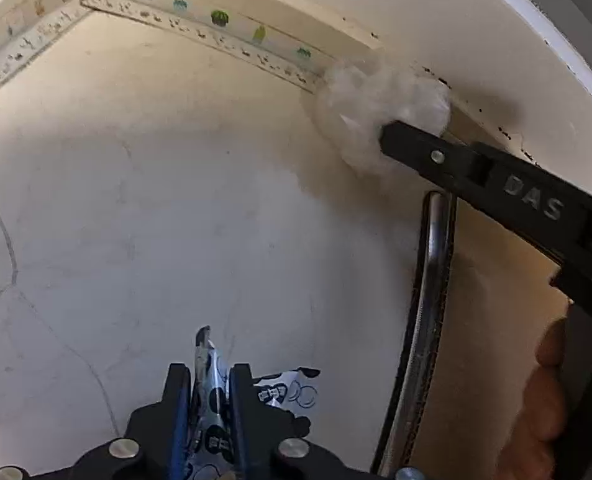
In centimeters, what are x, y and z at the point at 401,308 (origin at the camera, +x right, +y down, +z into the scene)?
(5.0, 3.1, 17.3)

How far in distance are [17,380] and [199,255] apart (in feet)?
0.269

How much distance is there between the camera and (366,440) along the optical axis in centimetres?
14.1

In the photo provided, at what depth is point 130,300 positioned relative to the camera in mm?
125

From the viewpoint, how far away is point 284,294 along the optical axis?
0.151 metres

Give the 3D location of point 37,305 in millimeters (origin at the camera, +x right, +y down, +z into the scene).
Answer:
(-89, 22, 109)

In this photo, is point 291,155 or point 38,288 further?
point 291,155

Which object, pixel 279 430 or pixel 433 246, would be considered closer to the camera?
pixel 279 430

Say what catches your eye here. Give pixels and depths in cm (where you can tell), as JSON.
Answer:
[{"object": "table", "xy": [35, 255], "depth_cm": 11.5}, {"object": "patterned wrapper", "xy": [283, 394]}]

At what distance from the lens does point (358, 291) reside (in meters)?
0.167

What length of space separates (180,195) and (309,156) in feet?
0.229

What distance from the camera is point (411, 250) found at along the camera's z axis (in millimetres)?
191

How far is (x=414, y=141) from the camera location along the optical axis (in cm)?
16.9

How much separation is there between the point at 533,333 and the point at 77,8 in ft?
1.104

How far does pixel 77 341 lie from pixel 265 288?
0.242 feet

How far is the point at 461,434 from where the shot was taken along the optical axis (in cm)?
15.9

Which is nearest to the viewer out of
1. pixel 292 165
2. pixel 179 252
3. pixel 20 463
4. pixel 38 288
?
pixel 20 463

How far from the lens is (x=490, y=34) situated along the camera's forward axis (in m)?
0.212
